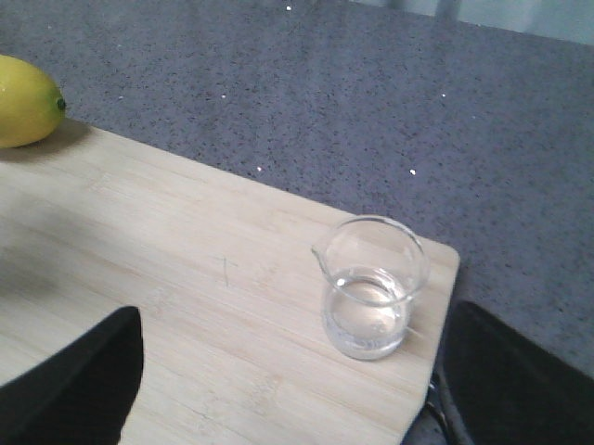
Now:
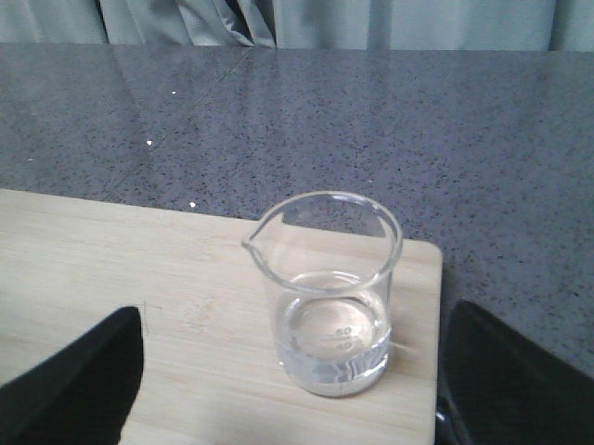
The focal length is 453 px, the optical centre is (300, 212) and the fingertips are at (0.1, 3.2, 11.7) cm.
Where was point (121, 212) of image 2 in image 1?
[204, 172]
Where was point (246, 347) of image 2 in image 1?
[298, 309]
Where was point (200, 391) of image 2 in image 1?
[264, 336]
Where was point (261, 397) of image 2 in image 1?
[306, 348]
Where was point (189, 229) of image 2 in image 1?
[259, 199]
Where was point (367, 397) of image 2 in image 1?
[381, 364]
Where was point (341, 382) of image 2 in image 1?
[365, 350]
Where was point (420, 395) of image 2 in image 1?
[420, 370]
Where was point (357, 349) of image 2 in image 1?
[381, 334]
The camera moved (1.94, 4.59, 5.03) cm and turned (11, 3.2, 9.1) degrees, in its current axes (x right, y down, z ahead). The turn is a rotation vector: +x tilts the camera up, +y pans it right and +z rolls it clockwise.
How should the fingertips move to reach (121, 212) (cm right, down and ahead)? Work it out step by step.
Same point in image 1: (204, 172)
Lens distortion: small
Corrected for the turn = (204, 172) rotated by (-11, -3.2, -9.1) degrees = (178, 277)
Disparity in y = 277 - 212 = 65 px
Pixels from centre = 277 - 212 = 65 px
Depth = (focal length * move down - pixels from centre * move ahead) / disparity = (453 * 4.59 - 65 * 5.03) / 65 = (2079.27 - 326.95) / 65 = 1752.32 / 65 = 27.0 cm
Right of the camera = (x - centre x) * depth / focal length = (121 - 300) * 27.0 / 453 = -10.7 cm
Down from the camera = (y - centre y) * depth / focal length = (212 - 212) * 27.0 / 453 = 0.0 cm
Offset = (right, down, depth) - fingertips = (-10.7, 0.0, 27.0) - (0.1, 3.2, 11.7) = (-10.8, -3.2, 15.3) cm
If I closed now, would that point be between the fingertips? no
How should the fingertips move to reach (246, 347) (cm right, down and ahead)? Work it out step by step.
Same point in image 1: (298, 309)
Lens distortion: small
Corrected for the turn = (298, 309) rotated by (-11, -3.2, -9.1) degrees = (295, 406)
Disparity in y = 406 - 347 = 59 px
Pixels from centre = 406 - 212 = 194 px
Depth = (focal length * move down - pixels from centre * move ahead) / disparity = (453 * 4.59 - 194 * 5.03) / 59 = (2079.27 - 975.82) / 59 = 1103.45 / 59 = 18.7 cm
Right of the camera = (x - centre x) * depth / focal length = (246 - 300) * 18.7 / 453 = -2.2 cm
Down from the camera = (y - centre y) * depth / focal length = (347 - 212) * 18.7 / 453 = 5.6 cm
Offset = (right, down, depth) - fingertips = (-2.2, 5.6, 18.7) - (0.1, 3.2, 11.7) = (-2.3, 2.4, 7.0) cm
If I closed now, would that point be between the fingertips? no
